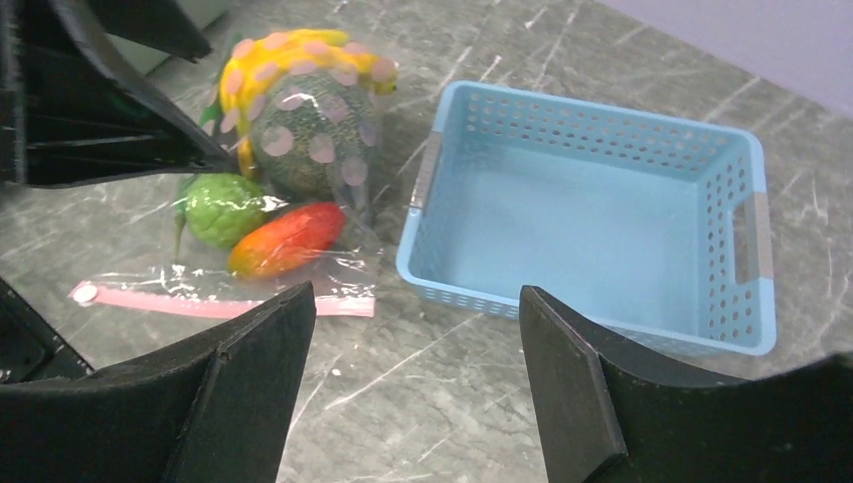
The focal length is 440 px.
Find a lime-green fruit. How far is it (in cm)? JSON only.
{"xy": [226, 215], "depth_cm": 38.3}
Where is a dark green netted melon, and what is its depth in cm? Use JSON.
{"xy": [315, 125], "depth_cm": 37.0}
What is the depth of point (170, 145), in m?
0.196
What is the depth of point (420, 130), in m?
0.506
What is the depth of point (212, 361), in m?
0.083
